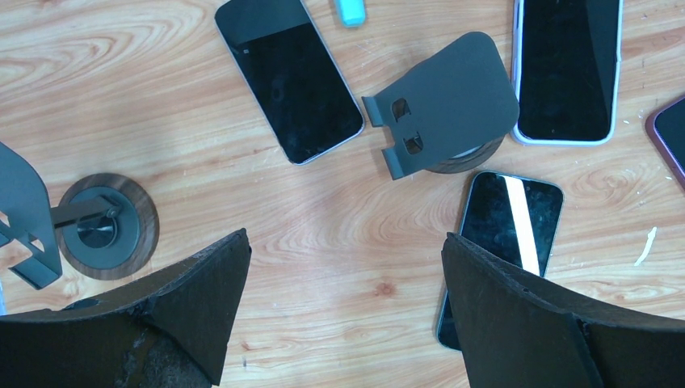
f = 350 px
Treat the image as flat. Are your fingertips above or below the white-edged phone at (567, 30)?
Below.

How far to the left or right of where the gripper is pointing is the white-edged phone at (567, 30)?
Right 166 mm.

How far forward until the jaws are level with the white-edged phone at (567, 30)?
183 mm.

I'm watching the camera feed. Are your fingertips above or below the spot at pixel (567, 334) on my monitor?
Above.

